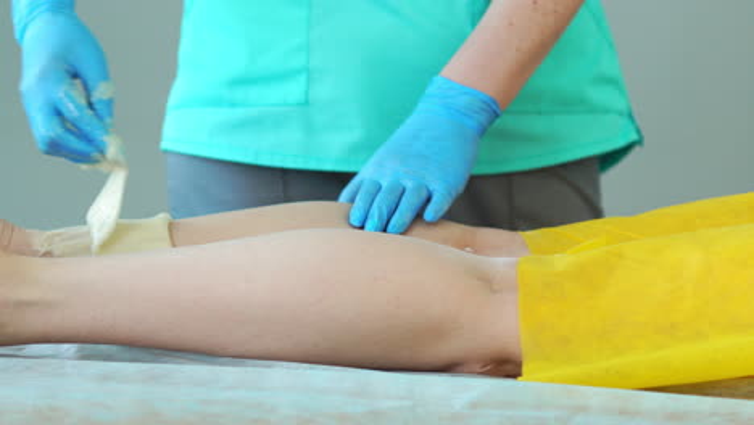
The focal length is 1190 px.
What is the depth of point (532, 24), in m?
1.101
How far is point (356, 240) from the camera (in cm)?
87.6
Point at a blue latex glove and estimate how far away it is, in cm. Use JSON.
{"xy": [422, 160], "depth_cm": 107.6}
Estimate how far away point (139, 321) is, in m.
0.849
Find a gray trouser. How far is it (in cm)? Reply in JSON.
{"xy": [311, 185], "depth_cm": 119.0}
